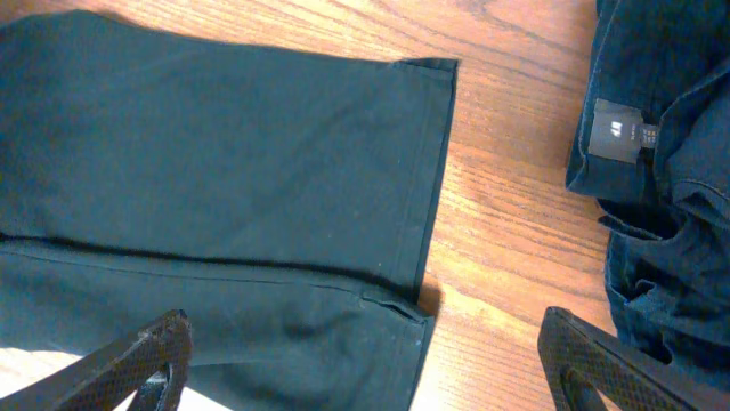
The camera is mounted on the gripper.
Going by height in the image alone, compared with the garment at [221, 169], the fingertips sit lower.
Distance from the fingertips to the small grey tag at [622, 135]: 23.1 centimeters.
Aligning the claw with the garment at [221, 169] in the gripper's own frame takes 12.1 centimeters left and 3.4 centimeters down.
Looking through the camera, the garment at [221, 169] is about 31.7 centimeters away.
